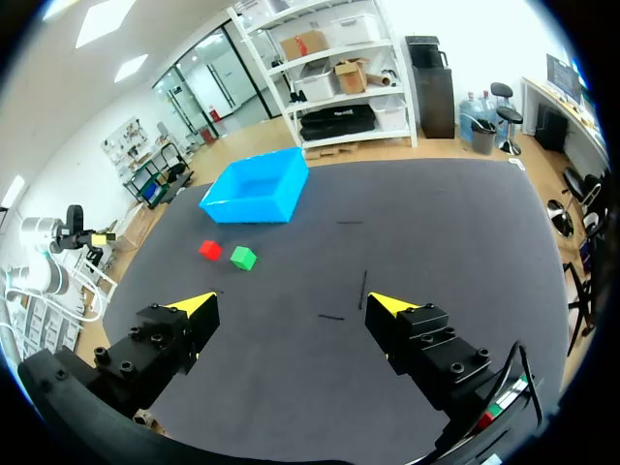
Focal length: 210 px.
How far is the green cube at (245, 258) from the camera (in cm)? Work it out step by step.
True span ~ 4.6 cm
Opposite edges: (232, 252), (255, 263)
Span in the image = sqrt((255 - 232)**2 + (263 - 252)**2) = 25 px
Depth = focal length * true span / span in the image = 210 * 4.6 / 25 = 38.6 cm
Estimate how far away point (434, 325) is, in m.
0.063
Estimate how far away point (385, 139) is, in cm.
171.7
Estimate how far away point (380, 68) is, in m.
1.347
